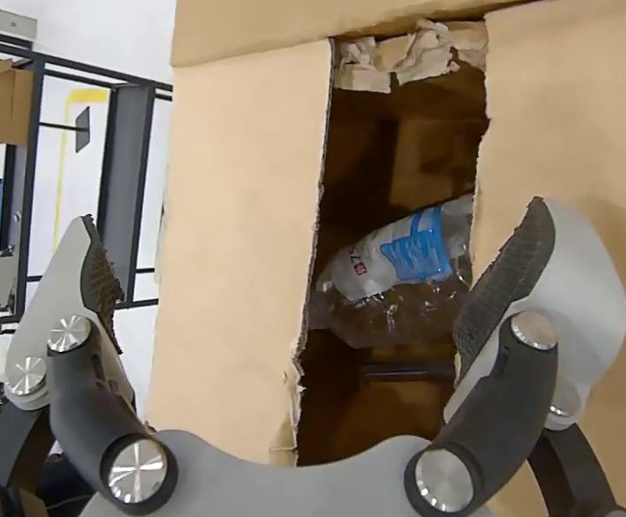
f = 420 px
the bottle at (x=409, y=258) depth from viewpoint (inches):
10.2
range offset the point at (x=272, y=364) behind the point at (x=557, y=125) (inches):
3.7
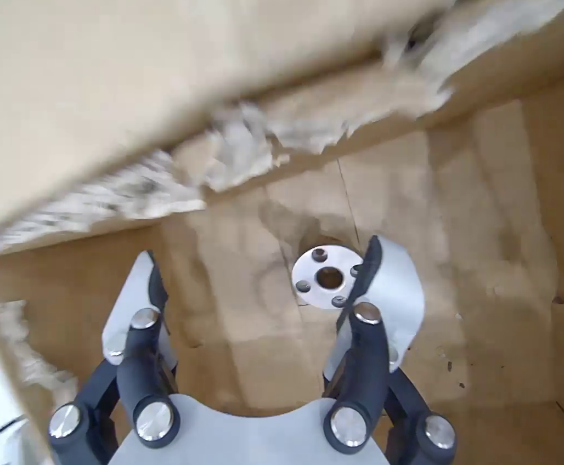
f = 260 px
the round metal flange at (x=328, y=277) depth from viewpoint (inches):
7.9
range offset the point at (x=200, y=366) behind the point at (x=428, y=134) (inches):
3.1
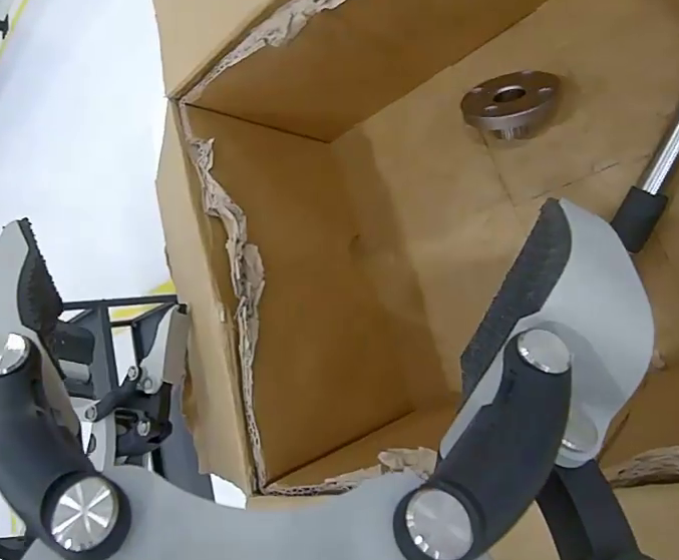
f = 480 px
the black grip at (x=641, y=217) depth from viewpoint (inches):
10.5
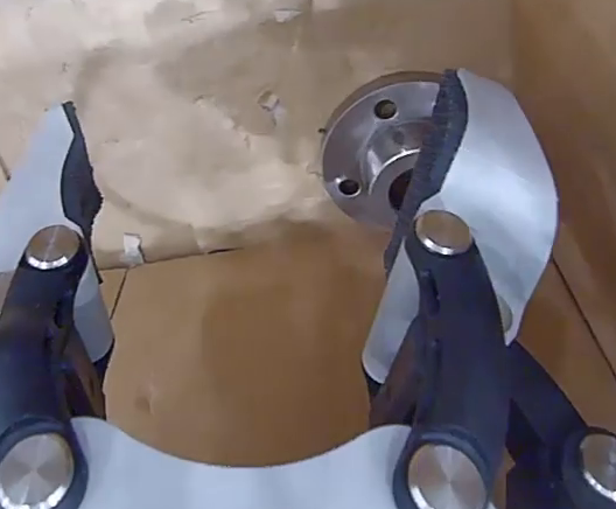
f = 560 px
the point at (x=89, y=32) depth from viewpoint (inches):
6.1
